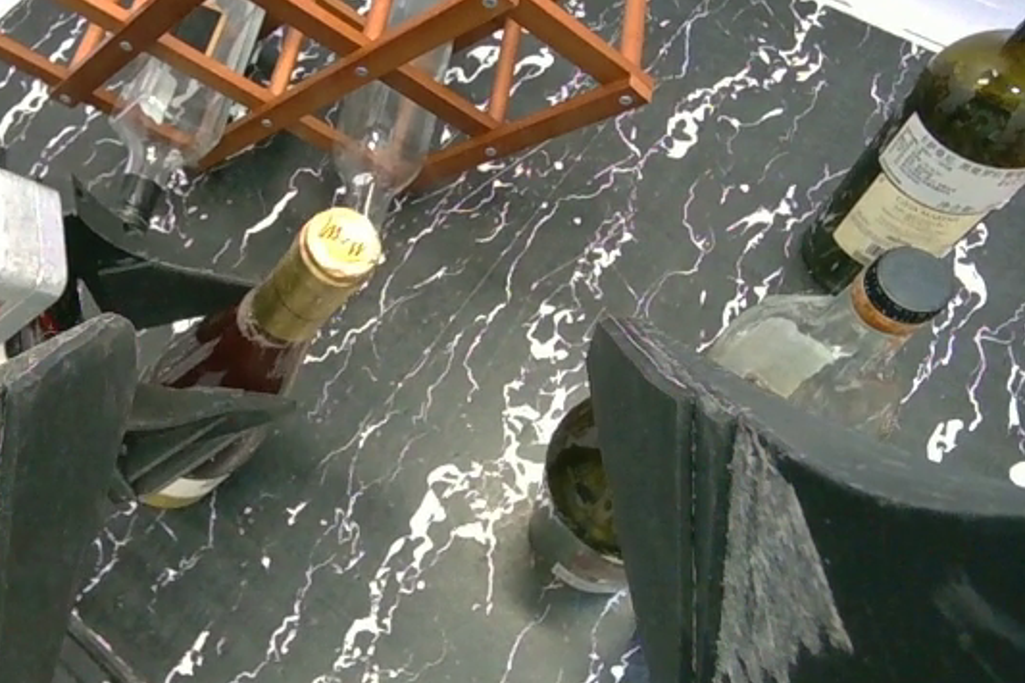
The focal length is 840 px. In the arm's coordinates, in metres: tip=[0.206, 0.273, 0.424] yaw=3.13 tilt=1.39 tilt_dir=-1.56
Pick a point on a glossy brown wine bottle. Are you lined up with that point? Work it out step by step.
Glossy brown wine bottle: at (985, 120)
Spot straight below the gripper: (468, 596)
Gap right in the picture ≈ 0.270 m
Gap up in the picture ≈ 0.184 m
Picture right, in the arm's axes = (cos(yaw), sin(yaw)) = (cos(3.13), sin(3.13)) = (-1.000, 0.012)
Picture up, in the arm's axes = (-sin(yaw), cos(yaw)) = (-0.012, -1.000)
Move = gap right · picture right + gap up · picture up = 0.270 · (-1.000, 0.012) + 0.184 · (-0.012, -1.000) = (-0.272, -0.181) m
Target = tip + move = (0.206, 0.273) + (-0.272, -0.181) = (-0.066, 0.092) m
Distance to move = √((-0.272)² + (-0.181)²) = 0.327 m
Lined up (within 0.02 m)? 0.327 ≥ 0.02, so no
